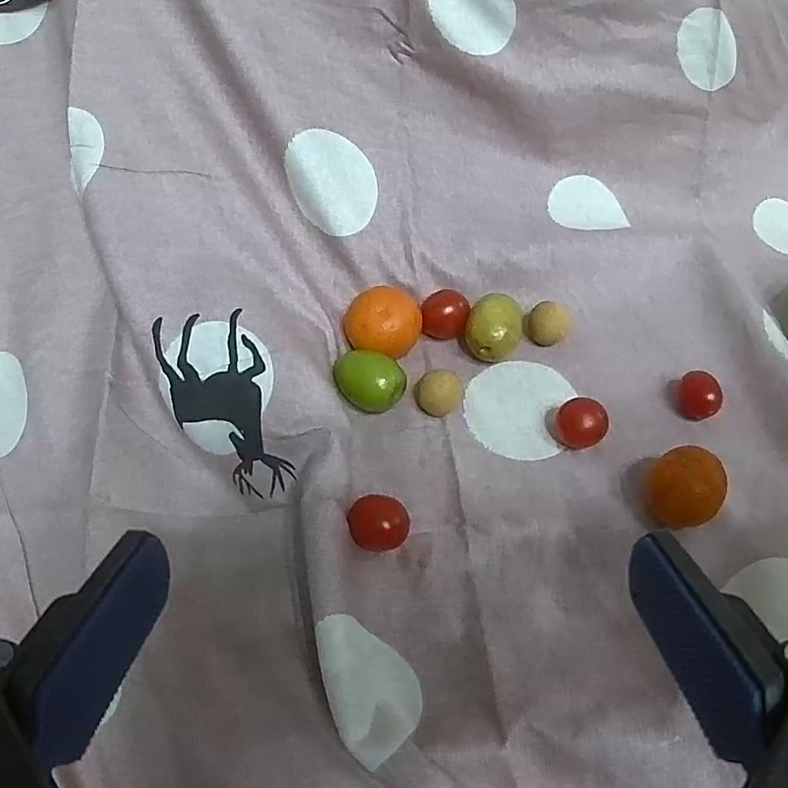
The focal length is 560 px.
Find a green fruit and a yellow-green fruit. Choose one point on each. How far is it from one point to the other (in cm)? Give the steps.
Green fruit: pixel (370, 380), depth: about 30.7 cm
Yellow-green fruit: pixel (437, 393), depth: about 30.9 cm
Gap in the image plane: about 3.7 cm
Depth gap = 30.9 - 30.7 = 0.2 cm
Distance = sqrt(gap in the image plane^2 + depth gap^2) = sqrt(3.7^2 + 0.2^2) = 3.7 cm
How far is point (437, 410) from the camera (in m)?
0.312
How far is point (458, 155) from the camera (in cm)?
37.6
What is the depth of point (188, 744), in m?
0.198
